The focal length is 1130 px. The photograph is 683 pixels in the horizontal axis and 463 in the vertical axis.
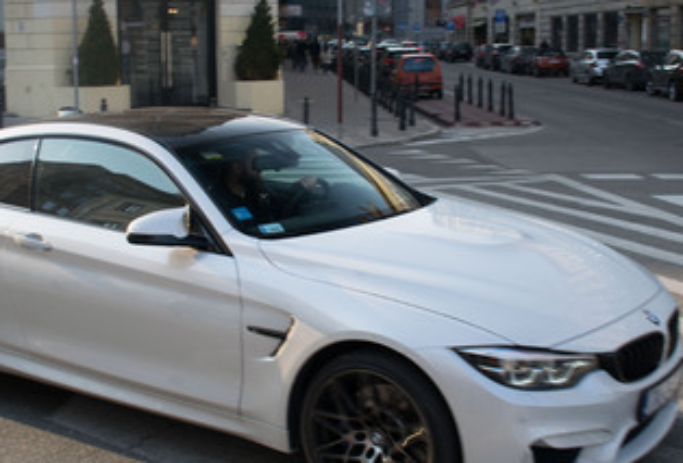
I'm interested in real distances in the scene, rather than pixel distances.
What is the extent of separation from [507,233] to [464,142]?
1701cm

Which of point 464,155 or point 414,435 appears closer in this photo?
point 414,435

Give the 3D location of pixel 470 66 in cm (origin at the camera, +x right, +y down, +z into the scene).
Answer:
(841, -1075, 7327)

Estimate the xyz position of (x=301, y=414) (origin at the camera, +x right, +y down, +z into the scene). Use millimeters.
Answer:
(-161, 727, 4498)

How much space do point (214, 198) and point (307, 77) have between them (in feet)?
182

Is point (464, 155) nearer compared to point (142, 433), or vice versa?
point (142, 433)

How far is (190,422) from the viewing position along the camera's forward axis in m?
5.10

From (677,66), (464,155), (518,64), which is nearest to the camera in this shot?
(464,155)

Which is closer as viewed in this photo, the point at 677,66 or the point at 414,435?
the point at 414,435

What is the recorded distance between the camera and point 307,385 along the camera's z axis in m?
4.48

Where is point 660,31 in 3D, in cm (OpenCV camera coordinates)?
(1542, -969, 5460)

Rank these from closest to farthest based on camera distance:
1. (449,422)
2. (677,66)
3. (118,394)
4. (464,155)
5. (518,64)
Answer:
(449,422) → (118,394) → (464,155) → (677,66) → (518,64)

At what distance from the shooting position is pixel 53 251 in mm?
5290

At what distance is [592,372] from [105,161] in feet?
8.38

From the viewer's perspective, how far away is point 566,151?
66.1 ft

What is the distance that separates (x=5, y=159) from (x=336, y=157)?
5.63ft

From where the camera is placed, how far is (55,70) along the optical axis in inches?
1005

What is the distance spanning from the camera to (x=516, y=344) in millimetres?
4086

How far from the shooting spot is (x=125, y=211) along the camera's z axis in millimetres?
5201

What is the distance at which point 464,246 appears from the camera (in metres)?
4.87

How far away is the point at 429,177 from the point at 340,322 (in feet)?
39.4

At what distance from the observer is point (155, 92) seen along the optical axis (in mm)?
26978

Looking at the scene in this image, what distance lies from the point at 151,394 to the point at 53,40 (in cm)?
2190
